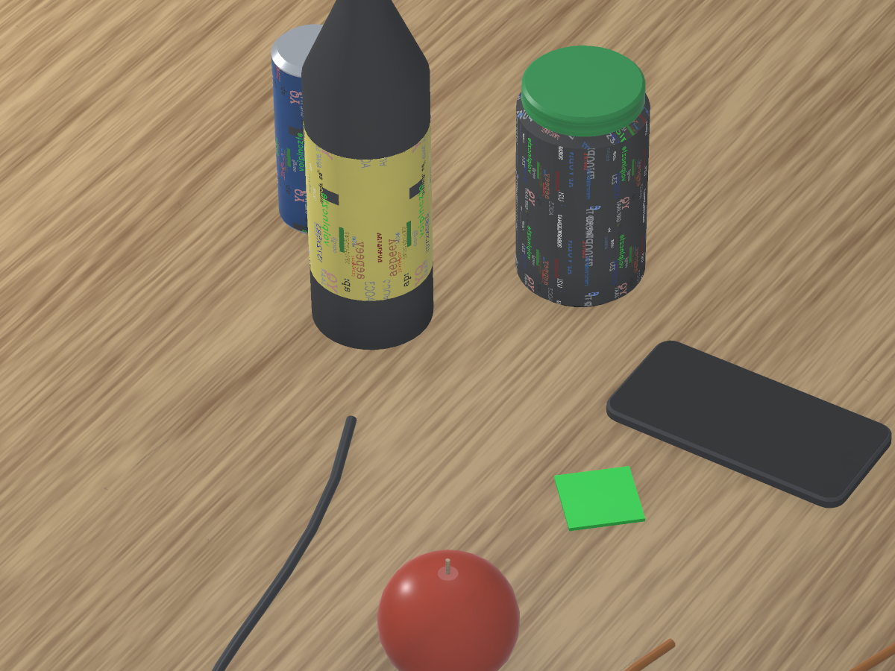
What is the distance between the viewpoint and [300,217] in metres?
2.448

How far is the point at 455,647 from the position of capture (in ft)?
6.931

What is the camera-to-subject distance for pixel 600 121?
2306 mm

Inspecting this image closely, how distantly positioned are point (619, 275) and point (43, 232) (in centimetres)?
37.3

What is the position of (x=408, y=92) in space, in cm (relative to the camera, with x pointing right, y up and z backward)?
(-2.3, 14.2, -226.0)

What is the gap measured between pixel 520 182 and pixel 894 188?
0.274 m

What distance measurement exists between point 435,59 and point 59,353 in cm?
37.5

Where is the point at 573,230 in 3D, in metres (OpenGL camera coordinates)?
(0.077, 0.064, -2.356)

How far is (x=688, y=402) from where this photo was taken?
2325 millimetres

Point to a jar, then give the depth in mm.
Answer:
(582, 176), 2328 mm

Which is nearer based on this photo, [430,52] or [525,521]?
[525,521]

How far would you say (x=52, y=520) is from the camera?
226.6cm

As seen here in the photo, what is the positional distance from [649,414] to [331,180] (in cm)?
23.7

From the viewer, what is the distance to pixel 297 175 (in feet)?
7.959

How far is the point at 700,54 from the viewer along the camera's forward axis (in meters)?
2.599

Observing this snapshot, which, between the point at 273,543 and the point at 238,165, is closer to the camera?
the point at 273,543

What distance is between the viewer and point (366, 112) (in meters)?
2.254
